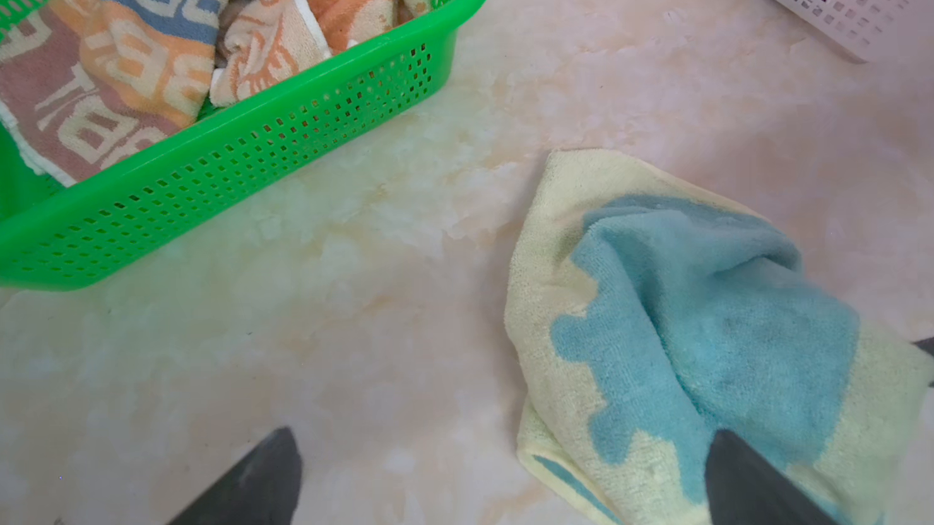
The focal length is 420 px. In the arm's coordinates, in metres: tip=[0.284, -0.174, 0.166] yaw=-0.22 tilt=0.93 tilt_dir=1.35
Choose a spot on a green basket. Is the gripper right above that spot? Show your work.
Green basket: at (91, 237)
Going straight down, the gripper lands at: (491, 446)
Error right in the image ≈ -0.214 m
Error up in the image ≈ 0.095 m
Image right, in the arm's axes = (cos(yaw), sin(yaw)) = (cos(-0.22), sin(-0.22)) = (0.976, -0.218)
Image up, in the arm's axes = (-sin(yaw), cos(yaw)) = (0.218, 0.976)
Move = error right × image right + error up × image up = -0.214 × (0.976, -0.218) + 0.095 × (0.218, 0.976) = (-0.188, 0.139) m
Goal = tip + move = (0.284, -0.174) + (-0.188, 0.139) = (0.096, -0.035) m
Distance to move = √((-0.188)² + 0.139²) = 0.234 m
Lined up (within 0.02 m)? 0.234 ≥ 0.02, so no
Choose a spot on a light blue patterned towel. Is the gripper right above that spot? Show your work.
Light blue patterned towel: at (675, 334)
Going straight down, the gripper lands at: (491, 446)
Error right in the image ≈ 0.092 m
Error up in the image ≈ 0.047 m
Image right, in the arm's axes = (cos(yaw), sin(yaw)) = (cos(-0.22), sin(-0.22)) = (0.976, -0.218)
Image up, in the arm's axes = (-sin(yaw), cos(yaw)) = (0.218, 0.976)
Move = error right × image right + error up × image up = 0.092 × (0.976, -0.218) + 0.047 × (0.218, 0.976) = (0.100, 0.026) m
Goal = tip + move = (0.284, -0.174) + (0.100, 0.026) = (0.384, -0.148) m
Distance to move = √(0.100² + 0.026²) = 0.103 m
Lined up (within 0.02 m)? 0.103 ≥ 0.02, so no
